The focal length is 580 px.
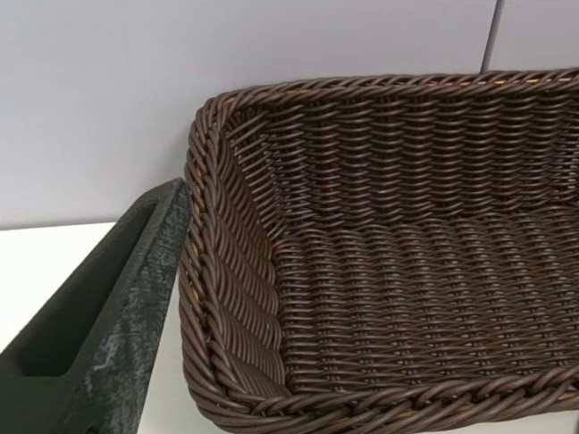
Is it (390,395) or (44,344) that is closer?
(44,344)

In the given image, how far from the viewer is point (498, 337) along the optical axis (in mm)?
320

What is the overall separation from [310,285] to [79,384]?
0.282 metres

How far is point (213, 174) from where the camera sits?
0.288m

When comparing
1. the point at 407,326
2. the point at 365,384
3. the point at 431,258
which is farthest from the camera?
the point at 431,258

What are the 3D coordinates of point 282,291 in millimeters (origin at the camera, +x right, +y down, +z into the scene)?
(-3, 45, 350)

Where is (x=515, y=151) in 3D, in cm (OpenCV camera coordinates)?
(14.4, -4.2, 35.4)

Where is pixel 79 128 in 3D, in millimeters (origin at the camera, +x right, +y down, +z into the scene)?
(-121, -52, 353)

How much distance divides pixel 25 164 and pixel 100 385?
0.327 meters

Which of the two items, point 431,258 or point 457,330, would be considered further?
point 431,258

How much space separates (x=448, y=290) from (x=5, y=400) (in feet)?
0.986

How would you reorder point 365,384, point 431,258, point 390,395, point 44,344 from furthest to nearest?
point 431,258, point 365,384, point 390,395, point 44,344

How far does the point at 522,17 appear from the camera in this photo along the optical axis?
1.007 ft

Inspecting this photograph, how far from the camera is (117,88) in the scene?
1.096 ft

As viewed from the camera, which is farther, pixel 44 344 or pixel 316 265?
pixel 316 265

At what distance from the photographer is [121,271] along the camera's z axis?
95mm

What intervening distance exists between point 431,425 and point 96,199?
0.908 feet

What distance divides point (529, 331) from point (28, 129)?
314 mm

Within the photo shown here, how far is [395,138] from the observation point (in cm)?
34.5

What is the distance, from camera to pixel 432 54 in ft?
1.059

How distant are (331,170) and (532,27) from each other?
143 mm

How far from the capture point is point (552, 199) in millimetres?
380

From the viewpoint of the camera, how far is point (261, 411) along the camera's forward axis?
21.3 cm
